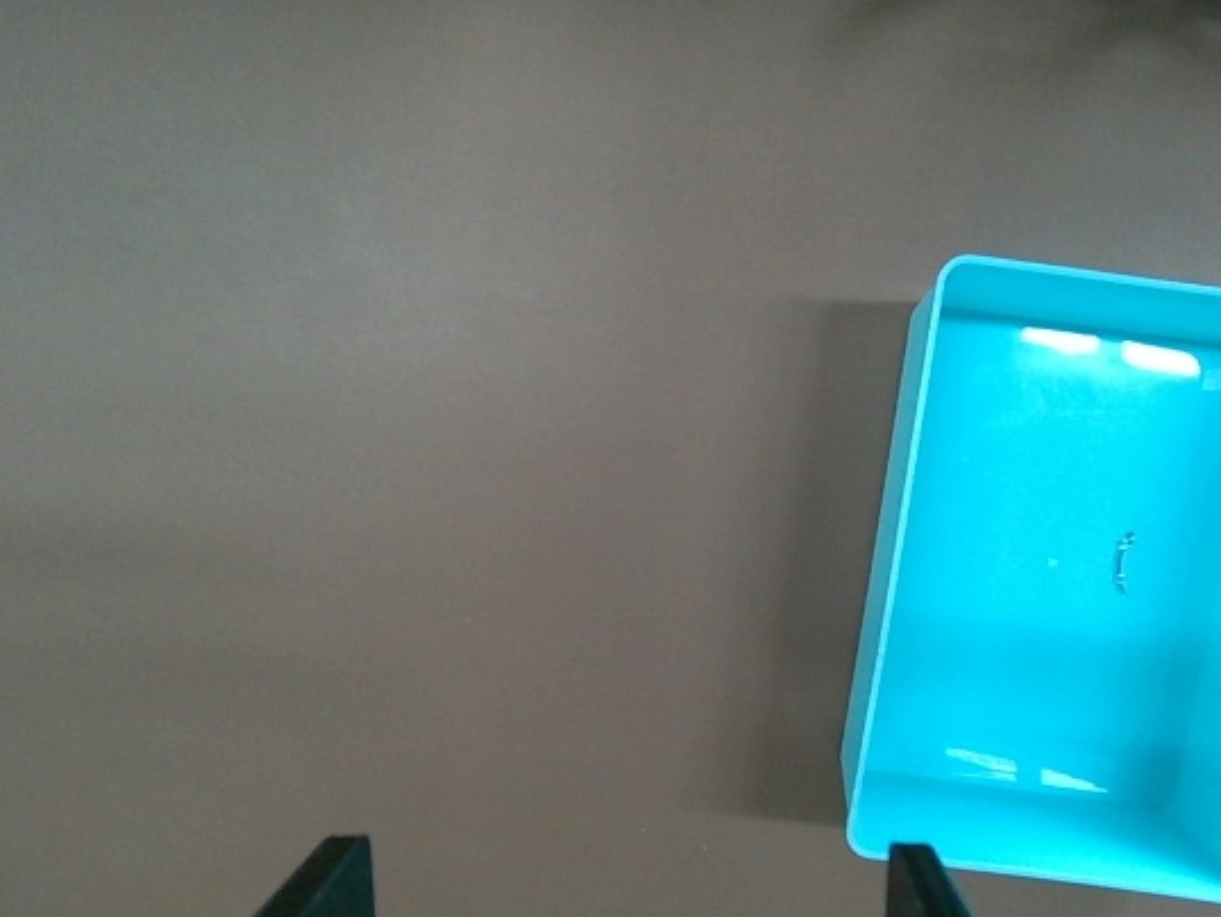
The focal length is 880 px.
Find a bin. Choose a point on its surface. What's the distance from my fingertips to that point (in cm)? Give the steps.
Where the fingertips would meet: at (637, 861), depth ≈ 16.4 cm
Bin: at (883, 584), depth ≈ 48.4 cm
Ahead = object depth − fingertip depth = 48.4 − 16.4 = 32.0 cm
Right of the fingertips ≈ 11.4 cm
Down from the fingertips ≈ -3.6 cm
Distance = √(ahead² + right² + down²) = √(32.0² + 11.4² + (-3.6)²) = 34.2 cm
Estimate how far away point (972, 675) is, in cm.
56.6
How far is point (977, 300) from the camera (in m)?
0.505
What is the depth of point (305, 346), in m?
0.548
